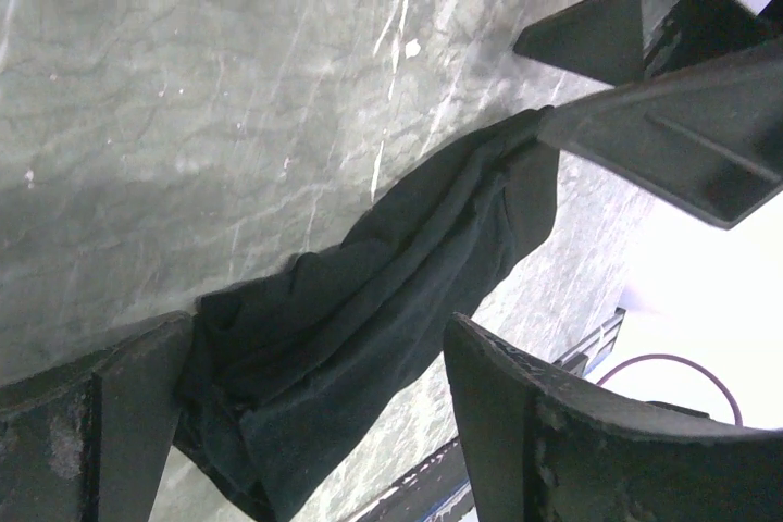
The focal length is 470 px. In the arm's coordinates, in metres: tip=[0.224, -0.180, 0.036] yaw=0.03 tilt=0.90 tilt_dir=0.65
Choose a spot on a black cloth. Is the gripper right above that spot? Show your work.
Black cloth: at (315, 337)
Going straight down, the gripper lands at: (269, 296)
Error right in the image ≈ 0.013 m
Error up in the image ≈ -0.019 m
Image right, in the arm's axes = (cos(yaw), sin(yaw)) = (cos(0.03), sin(0.03)) = (1.000, 0.030)
Image up, in the arm's axes = (-sin(yaw), cos(yaw)) = (-0.030, 1.000)
Move = error right * image right + error up * image up = 0.013 * (1.000, 0.030) + (-0.019) * (-0.030, 1.000) = (0.014, -0.019) m
New position = tip + move = (0.224, -0.180) + (0.014, -0.019) = (0.238, -0.199) m
Length of the move = sqrt(0.014^2 + (-0.019)^2) = 0.024 m
Lined up (within 0.02 m)? 0.024 >= 0.02, so no
